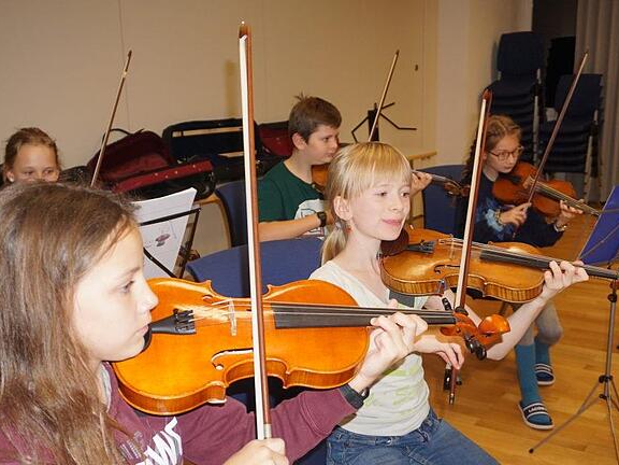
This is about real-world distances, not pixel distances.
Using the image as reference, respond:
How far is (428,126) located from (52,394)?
629 cm

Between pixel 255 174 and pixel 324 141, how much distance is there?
191 cm

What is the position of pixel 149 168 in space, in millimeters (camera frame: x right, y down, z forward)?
(-872, -349, 3541)

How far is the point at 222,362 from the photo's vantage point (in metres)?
1.23

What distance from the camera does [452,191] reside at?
2.99 metres

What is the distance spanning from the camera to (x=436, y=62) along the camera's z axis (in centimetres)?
669

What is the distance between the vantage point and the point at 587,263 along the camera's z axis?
90.7 inches

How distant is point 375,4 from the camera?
5834 millimetres

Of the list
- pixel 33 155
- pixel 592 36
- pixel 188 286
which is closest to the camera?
pixel 188 286

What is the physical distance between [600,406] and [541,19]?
5.87 meters

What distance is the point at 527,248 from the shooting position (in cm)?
211

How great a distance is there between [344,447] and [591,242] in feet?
4.11

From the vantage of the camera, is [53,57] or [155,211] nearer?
[155,211]

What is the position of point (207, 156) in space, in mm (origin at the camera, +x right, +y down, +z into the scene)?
(-624, -465, 3994)

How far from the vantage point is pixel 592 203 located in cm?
687

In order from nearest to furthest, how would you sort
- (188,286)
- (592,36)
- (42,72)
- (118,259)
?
1. (118,259)
2. (188,286)
3. (42,72)
4. (592,36)

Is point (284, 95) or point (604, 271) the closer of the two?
point (604, 271)

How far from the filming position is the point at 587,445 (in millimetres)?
2420

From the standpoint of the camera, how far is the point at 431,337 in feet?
5.08

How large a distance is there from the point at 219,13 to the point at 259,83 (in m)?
0.57

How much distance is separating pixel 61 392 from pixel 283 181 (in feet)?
6.60

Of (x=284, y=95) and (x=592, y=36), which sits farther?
(x=592, y=36)

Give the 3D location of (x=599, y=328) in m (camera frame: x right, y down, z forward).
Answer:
(1.54, 0.51, 3.52)
